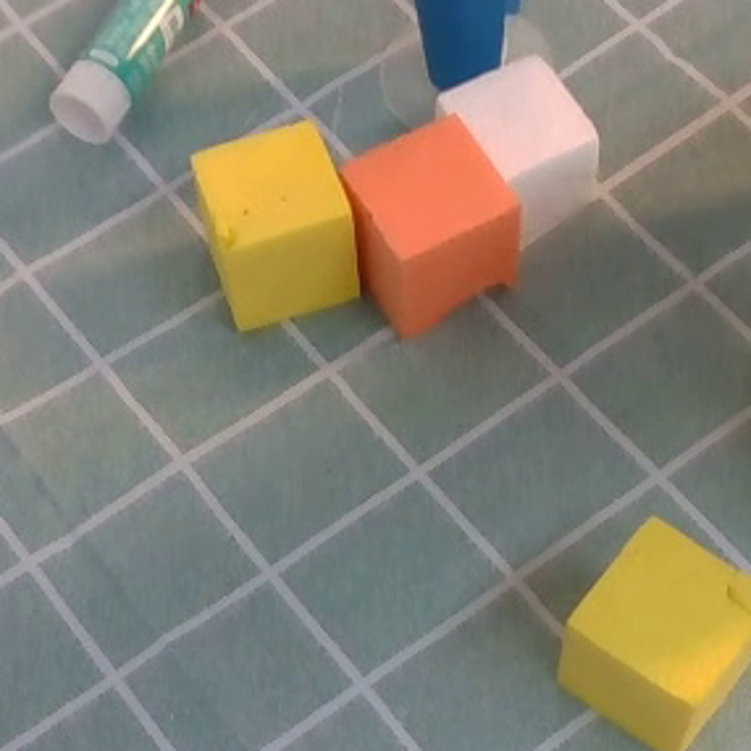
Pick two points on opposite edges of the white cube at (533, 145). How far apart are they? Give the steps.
Real size ≈ 4.5 cm
Edge pixels: (486, 73), (577, 212)
Apparent size = √((577 − 486)² + (212 − 73)²) = 166 px
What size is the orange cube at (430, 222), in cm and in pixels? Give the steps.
Real size ≈ 4.6 cm
Edge pixels: (388, 144), (472, 298)
Apparent size = √((472 − 388)² + (298 − 144)²) = 175 px
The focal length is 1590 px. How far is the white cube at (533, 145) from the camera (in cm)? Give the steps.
Distance from the camera = focal length × real size ÷ apparent size = 1590 × 4.5 ÷ 166 = 43.1 cm
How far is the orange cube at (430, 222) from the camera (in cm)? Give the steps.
Distance from the camera = focal length × real size ÷ apparent size = 1590 × 4.6 ÷ 175 = 41.8 cm
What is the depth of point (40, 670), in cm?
40.0
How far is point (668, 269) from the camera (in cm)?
44.5
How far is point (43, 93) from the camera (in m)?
0.482
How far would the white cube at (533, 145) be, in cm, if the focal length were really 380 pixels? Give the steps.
Distance from the camera = focal length × real size ÷ apparent size = 380 × 4.5 ÷ 166 = 10.3 cm
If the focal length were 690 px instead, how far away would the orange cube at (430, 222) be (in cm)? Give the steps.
Distance from the camera = focal length × real size ÷ apparent size = 690 × 4.6 ÷ 175 = 18.1 cm
